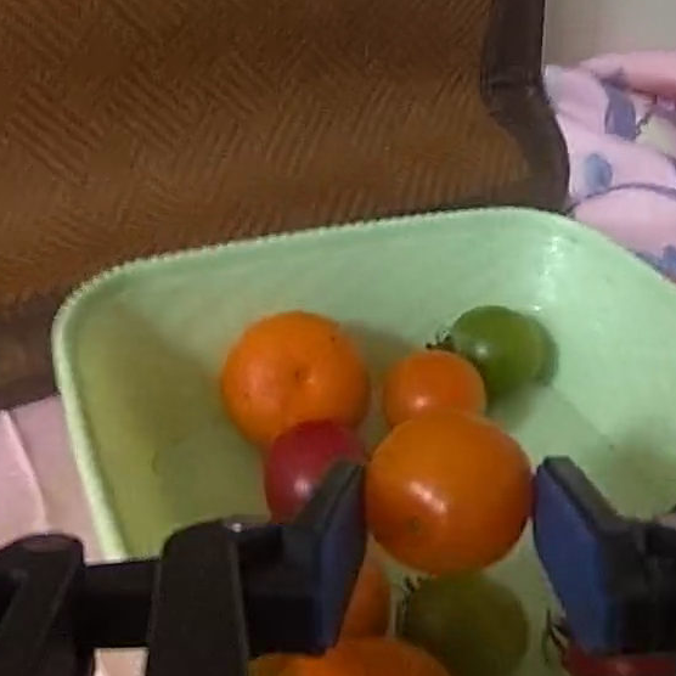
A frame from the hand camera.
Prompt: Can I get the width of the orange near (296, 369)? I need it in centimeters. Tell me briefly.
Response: About 4.0 cm, judging by the image.

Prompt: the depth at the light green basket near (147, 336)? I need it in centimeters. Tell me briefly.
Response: Maybe 24.0 cm.

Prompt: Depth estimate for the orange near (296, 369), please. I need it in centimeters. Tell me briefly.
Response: It's about 23.8 cm away.

